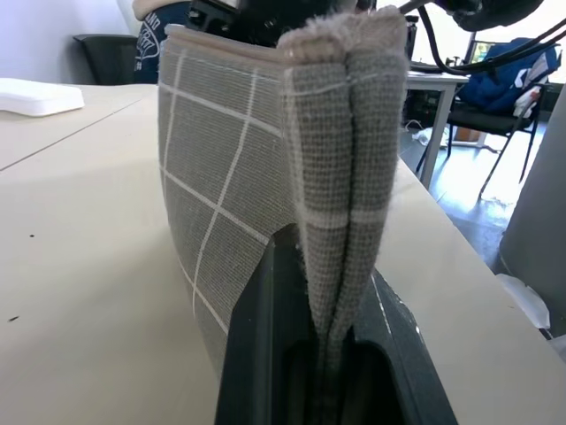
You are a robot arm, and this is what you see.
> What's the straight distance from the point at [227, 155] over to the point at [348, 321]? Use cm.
7.8
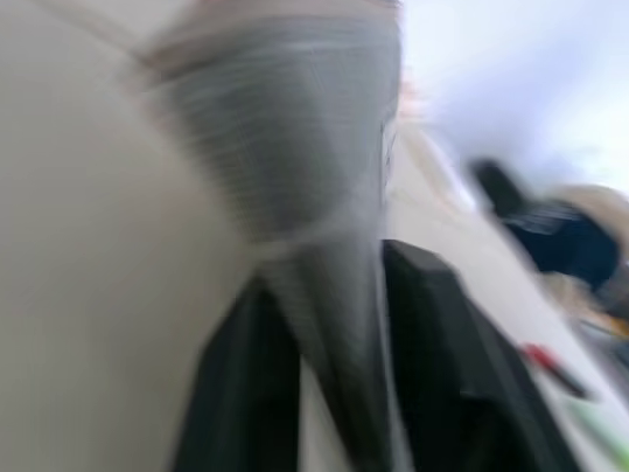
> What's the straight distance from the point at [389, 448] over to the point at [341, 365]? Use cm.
1.5
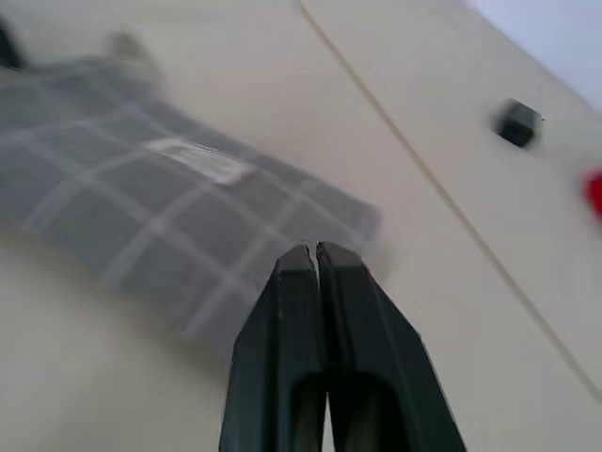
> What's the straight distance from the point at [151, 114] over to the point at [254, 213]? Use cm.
10.9
